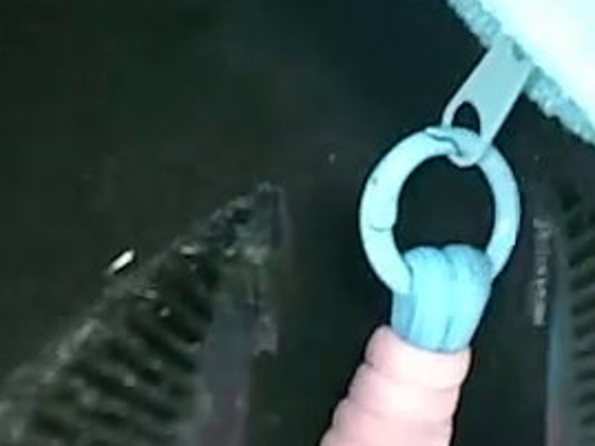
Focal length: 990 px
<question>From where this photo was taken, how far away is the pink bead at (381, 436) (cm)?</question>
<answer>13.0 cm</answer>
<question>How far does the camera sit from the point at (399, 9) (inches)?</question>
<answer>5.2 in</answer>
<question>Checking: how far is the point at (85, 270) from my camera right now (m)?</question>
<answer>0.140 m</answer>
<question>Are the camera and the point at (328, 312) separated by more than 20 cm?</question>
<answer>no</answer>
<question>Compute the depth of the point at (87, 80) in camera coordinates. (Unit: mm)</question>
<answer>133 mm</answer>
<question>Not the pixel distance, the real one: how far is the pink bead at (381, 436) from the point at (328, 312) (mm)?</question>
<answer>20 mm</answer>
